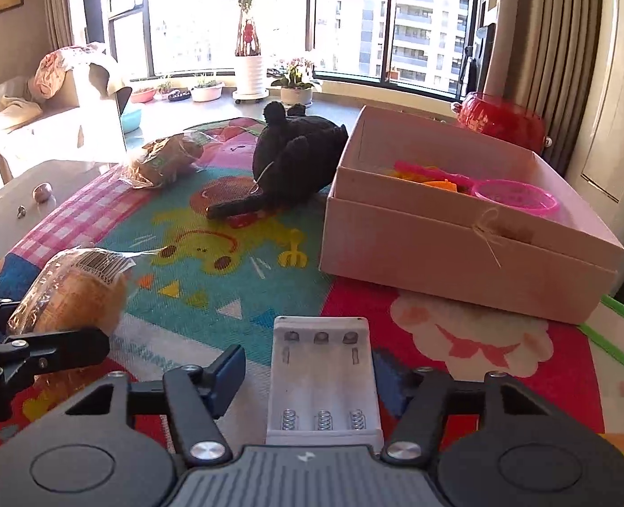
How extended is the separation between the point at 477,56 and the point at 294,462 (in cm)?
167.3

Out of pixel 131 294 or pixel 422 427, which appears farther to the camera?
pixel 131 294

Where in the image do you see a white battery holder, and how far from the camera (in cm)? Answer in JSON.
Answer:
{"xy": [323, 384], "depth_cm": 13.0}

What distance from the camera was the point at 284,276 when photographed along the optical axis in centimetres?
21.5

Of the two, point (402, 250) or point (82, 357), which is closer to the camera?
point (82, 357)

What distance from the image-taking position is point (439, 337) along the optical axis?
0.589 ft

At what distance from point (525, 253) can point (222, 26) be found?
3427mm

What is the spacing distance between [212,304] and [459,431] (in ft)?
0.504

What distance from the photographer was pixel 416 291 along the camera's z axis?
0.678 ft

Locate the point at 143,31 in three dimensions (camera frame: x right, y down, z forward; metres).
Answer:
(-1.884, -2.561, 2.811)

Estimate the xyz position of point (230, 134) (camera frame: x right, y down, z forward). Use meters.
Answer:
(-0.108, -0.159, 0.417)

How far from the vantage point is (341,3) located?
218.3 cm

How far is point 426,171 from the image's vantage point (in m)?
0.302

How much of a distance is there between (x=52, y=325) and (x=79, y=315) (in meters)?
0.016

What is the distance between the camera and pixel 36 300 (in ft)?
0.417

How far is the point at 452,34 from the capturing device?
204.0cm

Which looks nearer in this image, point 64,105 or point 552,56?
point 552,56

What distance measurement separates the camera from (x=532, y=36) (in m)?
0.652
